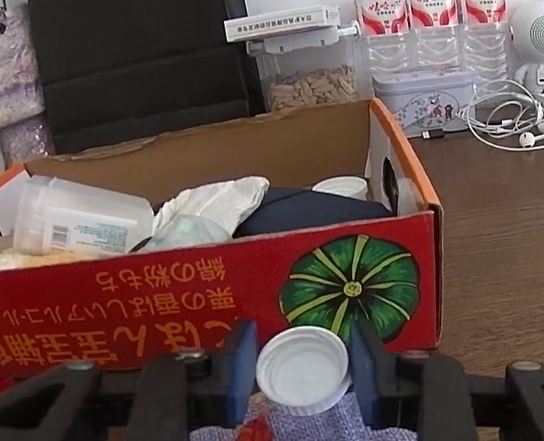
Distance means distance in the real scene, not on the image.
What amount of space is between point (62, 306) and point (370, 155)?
27.3 centimetres

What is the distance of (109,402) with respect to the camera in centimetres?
8.6

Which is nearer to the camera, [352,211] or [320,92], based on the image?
[352,211]

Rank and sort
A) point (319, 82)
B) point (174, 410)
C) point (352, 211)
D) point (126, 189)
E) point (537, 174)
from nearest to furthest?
point (174, 410) < point (352, 211) < point (537, 174) < point (126, 189) < point (319, 82)

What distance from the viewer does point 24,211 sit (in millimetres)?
282

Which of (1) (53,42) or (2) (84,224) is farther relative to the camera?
(1) (53,42)

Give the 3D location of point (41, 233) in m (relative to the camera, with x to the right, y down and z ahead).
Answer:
(-0.135, 0.008, 0.278)

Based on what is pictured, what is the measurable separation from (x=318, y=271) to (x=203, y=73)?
393 mm

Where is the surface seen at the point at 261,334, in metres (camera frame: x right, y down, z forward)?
(-0.005, 0.050, 0.221)

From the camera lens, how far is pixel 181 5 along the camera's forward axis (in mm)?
514

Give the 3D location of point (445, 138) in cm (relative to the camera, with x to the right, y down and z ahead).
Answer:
(17.7, -8.4, 50.1)

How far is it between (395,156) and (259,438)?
18.8 centimetres

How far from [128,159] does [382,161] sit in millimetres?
219

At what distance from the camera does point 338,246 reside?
0.199 m

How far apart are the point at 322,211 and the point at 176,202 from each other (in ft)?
0.394

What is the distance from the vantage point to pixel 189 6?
512 mm

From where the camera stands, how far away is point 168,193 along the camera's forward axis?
0.441 m

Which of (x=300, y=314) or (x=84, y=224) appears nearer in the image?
(x=300, y=314)

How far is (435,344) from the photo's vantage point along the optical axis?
220mm

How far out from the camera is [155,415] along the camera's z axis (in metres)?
0.073

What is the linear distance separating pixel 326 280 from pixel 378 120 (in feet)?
0.604

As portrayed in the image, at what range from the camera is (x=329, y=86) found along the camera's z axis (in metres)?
0.528

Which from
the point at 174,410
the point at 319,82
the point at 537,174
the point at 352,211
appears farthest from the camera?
the point at 319,82
